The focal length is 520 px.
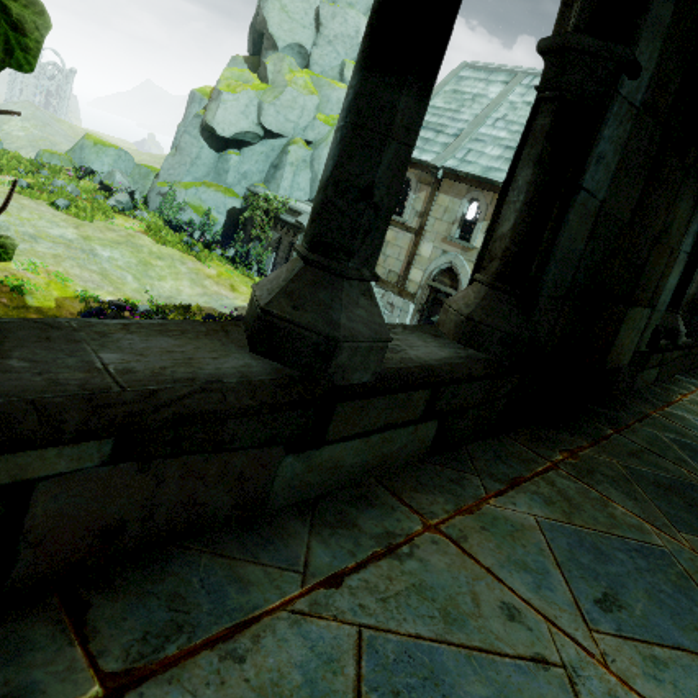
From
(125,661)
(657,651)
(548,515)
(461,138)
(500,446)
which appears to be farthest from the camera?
(461,138)

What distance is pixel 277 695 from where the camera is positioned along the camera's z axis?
3.19 ft

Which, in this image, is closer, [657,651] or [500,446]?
[657,651]

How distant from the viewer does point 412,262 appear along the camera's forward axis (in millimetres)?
23361

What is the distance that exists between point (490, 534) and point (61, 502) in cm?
111

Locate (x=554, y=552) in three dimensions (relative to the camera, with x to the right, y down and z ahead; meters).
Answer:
(0.61, 0.59, 1.57)

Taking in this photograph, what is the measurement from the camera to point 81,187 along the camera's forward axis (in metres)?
25.7

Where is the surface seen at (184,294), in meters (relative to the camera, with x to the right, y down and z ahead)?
(-6.08, -2.22, 20.32)

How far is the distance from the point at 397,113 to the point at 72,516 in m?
1.02

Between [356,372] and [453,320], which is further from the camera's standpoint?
[453,320]

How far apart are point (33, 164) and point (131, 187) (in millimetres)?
4510

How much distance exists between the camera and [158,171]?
31949 millimetres

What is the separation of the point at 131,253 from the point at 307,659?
2149 cm

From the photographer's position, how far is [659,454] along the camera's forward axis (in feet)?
8.69

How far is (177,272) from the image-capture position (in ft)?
69.2

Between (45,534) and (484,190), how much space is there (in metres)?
21.8

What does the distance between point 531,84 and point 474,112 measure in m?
2.97

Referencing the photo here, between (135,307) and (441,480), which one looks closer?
(441,480)

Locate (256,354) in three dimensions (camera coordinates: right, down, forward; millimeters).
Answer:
(-216, 4, 1299)

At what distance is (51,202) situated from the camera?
70.2 ft

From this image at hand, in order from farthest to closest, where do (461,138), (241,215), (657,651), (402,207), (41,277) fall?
(241,215) > (402,207) > (461,138) > (41,277) > (657,651)

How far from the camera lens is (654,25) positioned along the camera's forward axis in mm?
1695

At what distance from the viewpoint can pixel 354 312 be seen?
1.28 metres
